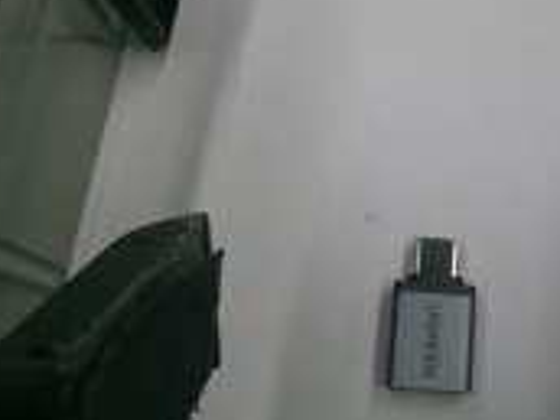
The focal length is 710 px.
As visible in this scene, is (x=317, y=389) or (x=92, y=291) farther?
(x=317, y=389)

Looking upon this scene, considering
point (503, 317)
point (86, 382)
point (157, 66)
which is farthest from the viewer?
point (157, 66)

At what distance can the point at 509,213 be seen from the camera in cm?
12.8

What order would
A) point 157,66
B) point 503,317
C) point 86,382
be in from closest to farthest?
point 86,382
point 503,317
point 157,66

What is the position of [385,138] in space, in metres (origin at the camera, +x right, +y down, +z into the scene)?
(0.021, -0.014, 0.135)

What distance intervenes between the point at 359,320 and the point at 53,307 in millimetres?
63

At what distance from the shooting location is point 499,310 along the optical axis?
12.3 centimetres

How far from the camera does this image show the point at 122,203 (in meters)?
0.140

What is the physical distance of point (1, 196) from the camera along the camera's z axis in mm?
107

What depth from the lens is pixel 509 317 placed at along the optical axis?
0.123 meters

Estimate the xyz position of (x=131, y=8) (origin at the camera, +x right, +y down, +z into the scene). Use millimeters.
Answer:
(-24, -35, 129)

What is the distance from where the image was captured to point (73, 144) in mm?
130

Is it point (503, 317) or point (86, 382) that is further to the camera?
point (503, 317)

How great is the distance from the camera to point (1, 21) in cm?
10.5

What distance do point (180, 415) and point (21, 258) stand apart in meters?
0.042

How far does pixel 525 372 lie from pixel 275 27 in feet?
0.273

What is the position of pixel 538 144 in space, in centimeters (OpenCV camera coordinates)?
(5.0, -1.3, 13.0)

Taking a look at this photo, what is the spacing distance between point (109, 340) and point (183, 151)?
2.87 inches

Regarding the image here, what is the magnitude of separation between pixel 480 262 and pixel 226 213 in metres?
0.048

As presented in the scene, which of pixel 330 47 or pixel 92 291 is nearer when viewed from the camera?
pixel 92 291

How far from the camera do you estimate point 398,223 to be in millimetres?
131

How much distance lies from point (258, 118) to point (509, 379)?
0.068 metres

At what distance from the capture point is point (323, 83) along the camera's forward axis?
140 millimetres
